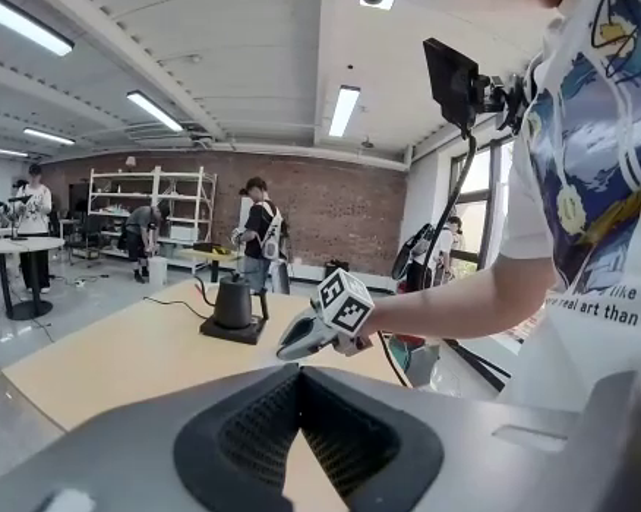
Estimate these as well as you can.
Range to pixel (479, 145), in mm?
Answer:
2494 mm.
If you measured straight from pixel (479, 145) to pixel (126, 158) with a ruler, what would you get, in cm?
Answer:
670.1 cm.
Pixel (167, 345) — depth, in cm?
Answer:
52.3 cm.
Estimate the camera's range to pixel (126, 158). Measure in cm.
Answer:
372.5 cm.
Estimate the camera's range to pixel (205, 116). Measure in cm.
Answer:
295.7 cm.
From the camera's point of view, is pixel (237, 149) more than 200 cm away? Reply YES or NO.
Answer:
YES.
